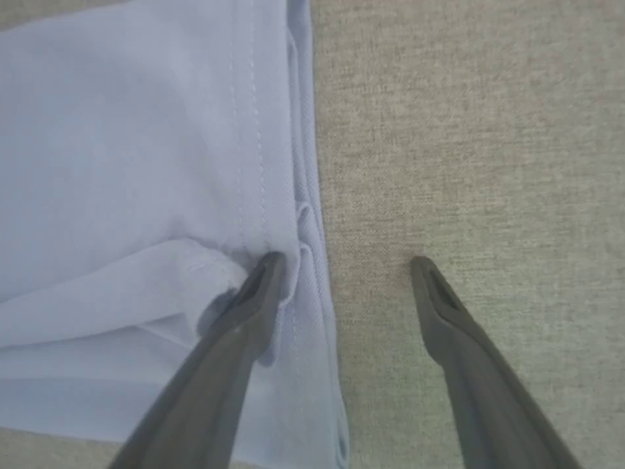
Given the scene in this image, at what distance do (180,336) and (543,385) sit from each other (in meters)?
0.12

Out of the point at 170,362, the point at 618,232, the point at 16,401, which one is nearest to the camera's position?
the point at 618,232

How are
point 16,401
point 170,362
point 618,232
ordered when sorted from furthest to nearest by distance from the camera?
point 16,401 > point 170,362 > point 618,232

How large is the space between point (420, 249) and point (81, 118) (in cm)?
12.7

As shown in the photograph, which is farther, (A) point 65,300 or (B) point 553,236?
(A) point 65,300

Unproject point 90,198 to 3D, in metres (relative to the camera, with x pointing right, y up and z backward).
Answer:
(-0.079, 0.013, -0.120)

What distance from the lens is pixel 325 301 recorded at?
105 millimetres

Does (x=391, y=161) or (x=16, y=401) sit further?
(x=16, y=401)

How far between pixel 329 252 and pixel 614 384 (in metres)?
0.10

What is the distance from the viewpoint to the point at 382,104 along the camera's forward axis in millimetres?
98

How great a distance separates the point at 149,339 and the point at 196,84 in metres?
0.09

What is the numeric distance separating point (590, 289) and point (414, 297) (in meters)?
0.05

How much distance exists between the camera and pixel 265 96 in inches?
3.94

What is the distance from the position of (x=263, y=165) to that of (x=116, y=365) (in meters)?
0.09

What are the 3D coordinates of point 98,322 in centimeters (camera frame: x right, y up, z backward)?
(-7.4, -3.1, -11.6)

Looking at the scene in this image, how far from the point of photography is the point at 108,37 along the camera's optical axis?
0.362 ft

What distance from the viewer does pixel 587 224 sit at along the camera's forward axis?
0.293ft

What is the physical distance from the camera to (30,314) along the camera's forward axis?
0.402 feet

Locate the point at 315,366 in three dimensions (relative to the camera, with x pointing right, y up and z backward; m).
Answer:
(0.001, -0.043, -0.106)

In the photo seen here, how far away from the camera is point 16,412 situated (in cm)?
14.1

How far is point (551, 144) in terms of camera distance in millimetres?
90

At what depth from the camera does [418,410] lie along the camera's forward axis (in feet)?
0.34
